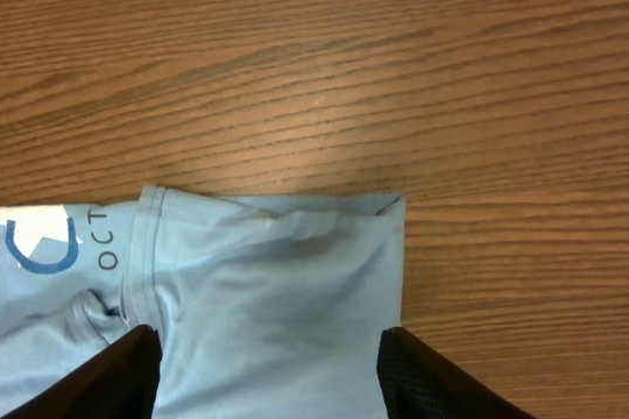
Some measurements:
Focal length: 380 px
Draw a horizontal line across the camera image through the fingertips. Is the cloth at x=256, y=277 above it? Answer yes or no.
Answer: yes
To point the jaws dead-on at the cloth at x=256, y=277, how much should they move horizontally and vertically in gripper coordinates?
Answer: left: 0.4 in, down: 3.5 in
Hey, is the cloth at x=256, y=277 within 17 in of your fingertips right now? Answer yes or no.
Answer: yes
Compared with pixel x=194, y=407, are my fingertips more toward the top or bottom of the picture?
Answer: top
